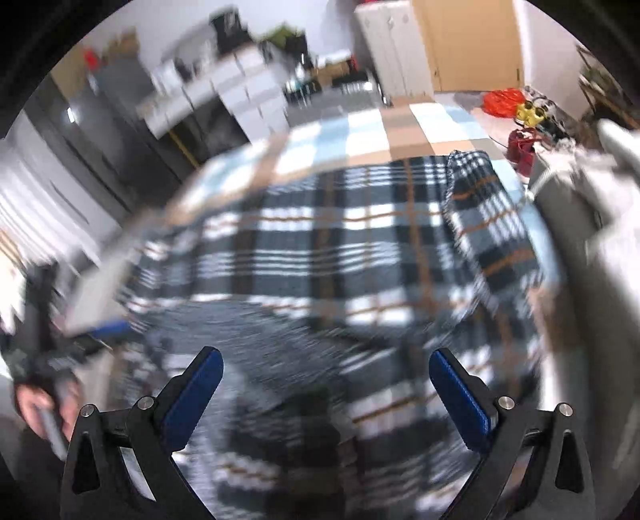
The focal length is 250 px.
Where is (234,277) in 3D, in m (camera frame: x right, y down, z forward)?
(-0.089, 0.002, 0.225)

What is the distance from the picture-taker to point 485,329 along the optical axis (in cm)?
14.7

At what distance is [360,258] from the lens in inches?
7.59

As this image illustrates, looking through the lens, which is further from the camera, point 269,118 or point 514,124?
point 269,118

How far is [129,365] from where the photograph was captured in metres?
0.238

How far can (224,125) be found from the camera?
1395mm

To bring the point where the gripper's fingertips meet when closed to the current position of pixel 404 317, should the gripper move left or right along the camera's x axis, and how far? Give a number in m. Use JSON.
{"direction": "right", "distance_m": 0.050}

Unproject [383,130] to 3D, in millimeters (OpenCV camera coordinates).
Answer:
(98, -253, 370)

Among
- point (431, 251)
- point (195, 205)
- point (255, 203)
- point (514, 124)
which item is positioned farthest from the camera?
point (514, 124)

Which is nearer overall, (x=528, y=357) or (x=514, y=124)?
(x=528, y=357)

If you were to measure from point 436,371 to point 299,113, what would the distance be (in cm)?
123.4

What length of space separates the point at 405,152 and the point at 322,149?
15.2 cm

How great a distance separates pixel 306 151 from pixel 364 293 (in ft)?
1.111

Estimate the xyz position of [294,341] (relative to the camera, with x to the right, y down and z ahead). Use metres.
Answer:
(-0.024, 0.048, 0.175)

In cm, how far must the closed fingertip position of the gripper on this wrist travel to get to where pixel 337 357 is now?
4.3

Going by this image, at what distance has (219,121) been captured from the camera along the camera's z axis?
1.387 meters

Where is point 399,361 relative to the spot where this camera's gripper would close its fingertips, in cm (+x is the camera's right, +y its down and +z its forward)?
(4.8, 2.2, 2.7)

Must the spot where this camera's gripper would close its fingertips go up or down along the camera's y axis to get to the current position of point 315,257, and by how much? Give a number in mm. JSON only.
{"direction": "up", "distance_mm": 52}

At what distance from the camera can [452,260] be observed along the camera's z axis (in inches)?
6.50

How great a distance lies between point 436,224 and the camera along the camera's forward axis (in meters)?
0.186

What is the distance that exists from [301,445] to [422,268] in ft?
0.509

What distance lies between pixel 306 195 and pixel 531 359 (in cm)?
24.7

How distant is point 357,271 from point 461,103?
5.591ft

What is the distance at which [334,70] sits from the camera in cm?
93.7

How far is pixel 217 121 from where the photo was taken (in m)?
1.392

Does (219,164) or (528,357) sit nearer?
(528,357)

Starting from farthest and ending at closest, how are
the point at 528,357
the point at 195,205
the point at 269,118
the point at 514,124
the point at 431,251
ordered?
the point at 269,118 → the point at 514,124 → the point at 195,205 → the point at 431,251 → the point at 528,357
